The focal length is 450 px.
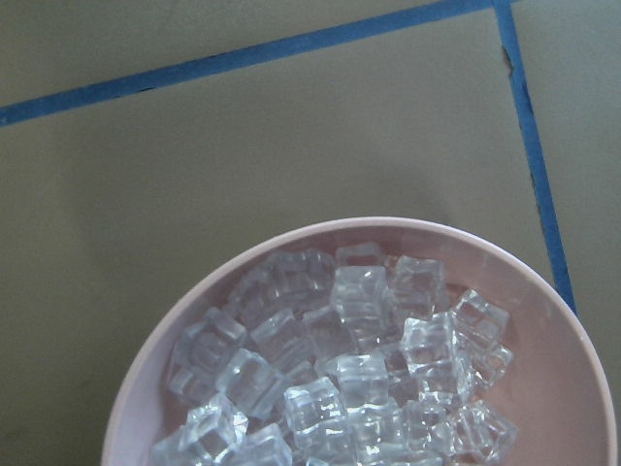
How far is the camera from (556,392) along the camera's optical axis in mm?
205

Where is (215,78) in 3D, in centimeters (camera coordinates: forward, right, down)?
(25.3, -5.4, -8.7)

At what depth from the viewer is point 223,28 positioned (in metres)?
0.252

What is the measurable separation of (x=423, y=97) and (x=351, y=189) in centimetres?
6.9

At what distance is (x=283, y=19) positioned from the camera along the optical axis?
0.255m

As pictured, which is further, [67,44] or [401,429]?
[67,44]

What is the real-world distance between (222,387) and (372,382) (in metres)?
0.069

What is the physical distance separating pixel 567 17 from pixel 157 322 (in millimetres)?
304

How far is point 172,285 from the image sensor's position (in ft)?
0.847

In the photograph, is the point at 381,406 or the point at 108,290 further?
the point at 108,290

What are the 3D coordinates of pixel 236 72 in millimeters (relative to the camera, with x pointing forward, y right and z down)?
(254, -43, -90)

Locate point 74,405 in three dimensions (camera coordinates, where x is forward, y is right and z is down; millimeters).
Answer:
(257, -137, 100)

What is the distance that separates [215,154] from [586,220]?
0.230 meters

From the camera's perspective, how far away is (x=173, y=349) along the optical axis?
198mm

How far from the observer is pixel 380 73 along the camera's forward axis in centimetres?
26.1

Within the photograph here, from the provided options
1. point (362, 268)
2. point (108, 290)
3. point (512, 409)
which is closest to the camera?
point (362, 268)

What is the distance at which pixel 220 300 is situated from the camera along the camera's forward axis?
0.680 feet

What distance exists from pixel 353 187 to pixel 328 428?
131 millimetres

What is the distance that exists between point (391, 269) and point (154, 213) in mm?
136

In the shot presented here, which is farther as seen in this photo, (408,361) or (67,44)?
(67,44)

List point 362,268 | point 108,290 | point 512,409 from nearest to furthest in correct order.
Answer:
point 362,268, point 512,409, point 108,290

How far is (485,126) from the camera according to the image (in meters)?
0.269

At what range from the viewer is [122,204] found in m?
0.253
